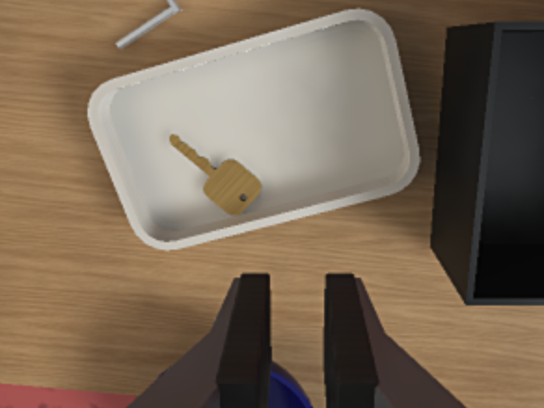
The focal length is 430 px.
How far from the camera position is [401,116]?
199 mm

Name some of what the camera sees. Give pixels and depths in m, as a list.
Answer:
- tray (265, 122): 0.218 m
- hex key (153, 21): 0.204 m

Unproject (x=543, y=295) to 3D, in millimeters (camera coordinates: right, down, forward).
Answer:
(119, 39, 187)

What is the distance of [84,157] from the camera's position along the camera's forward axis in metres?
0.236

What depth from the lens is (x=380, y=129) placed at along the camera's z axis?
0.705 feet

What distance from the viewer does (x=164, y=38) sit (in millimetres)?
210

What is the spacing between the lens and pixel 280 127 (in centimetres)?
21.9

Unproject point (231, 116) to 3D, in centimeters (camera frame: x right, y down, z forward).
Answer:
(-2.0, -4.6, 21.8)

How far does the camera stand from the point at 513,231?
23.0 centimetres

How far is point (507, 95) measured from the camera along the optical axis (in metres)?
0.204

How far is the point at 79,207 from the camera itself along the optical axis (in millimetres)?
247
